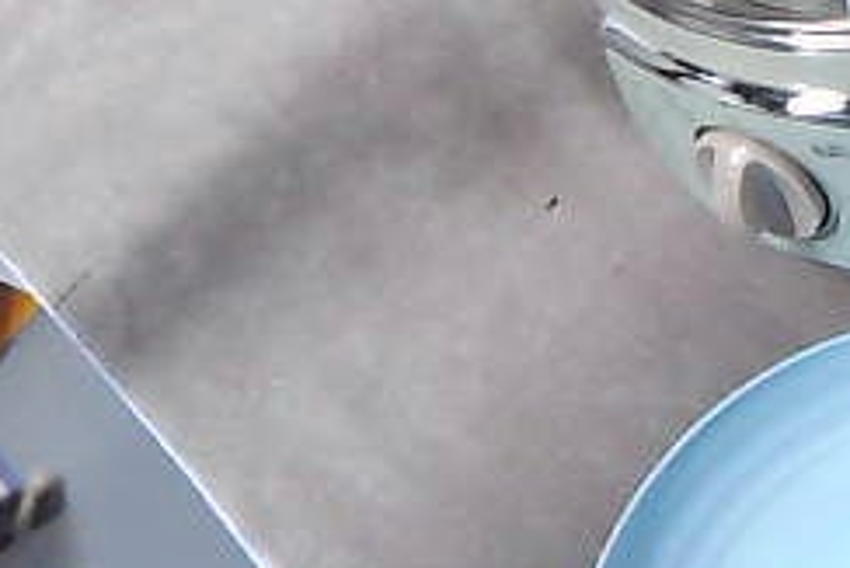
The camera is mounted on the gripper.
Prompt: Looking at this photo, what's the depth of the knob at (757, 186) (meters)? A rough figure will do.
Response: Its depth is about 0.40 m.

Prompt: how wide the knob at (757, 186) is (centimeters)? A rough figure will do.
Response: roughly 4 cm

